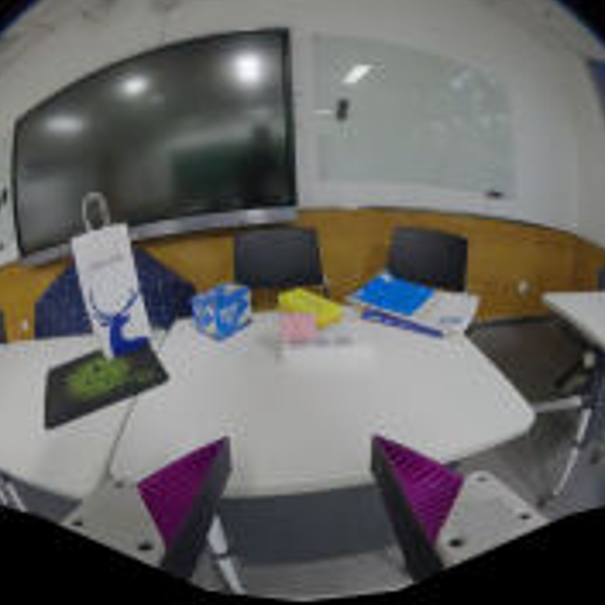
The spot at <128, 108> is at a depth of 1.1 m.
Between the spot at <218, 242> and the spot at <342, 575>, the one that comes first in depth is the spot at <342, 575>.
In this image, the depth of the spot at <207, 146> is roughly 1.3 m.
